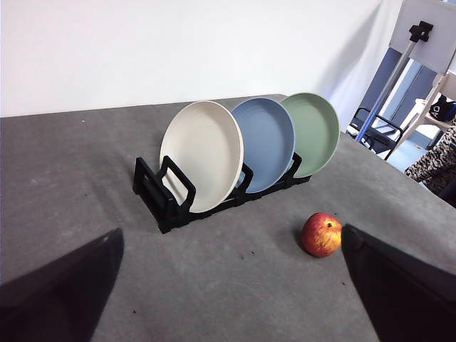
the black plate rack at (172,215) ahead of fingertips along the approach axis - 37.4cm
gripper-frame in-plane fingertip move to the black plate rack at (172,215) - Left 10.4cm, then down 19.1cm
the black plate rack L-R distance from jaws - Left 10.4cm
